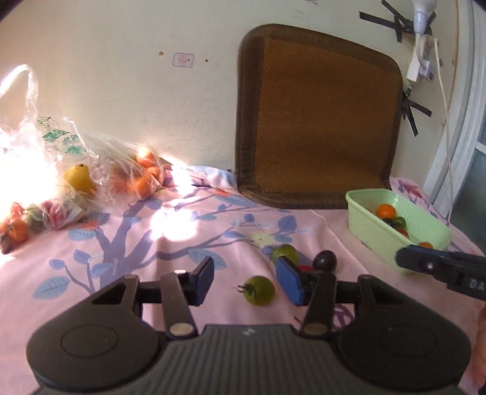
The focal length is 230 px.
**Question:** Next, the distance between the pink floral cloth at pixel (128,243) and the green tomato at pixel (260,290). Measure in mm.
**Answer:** Approx. 148 millimetres

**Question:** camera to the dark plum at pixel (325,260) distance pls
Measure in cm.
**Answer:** Approx. 21.9 centimetres

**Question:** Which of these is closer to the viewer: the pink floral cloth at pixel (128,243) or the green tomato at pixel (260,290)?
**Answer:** The green tomato

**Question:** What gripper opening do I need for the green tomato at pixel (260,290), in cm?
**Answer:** Approx. 2.6 centimetres

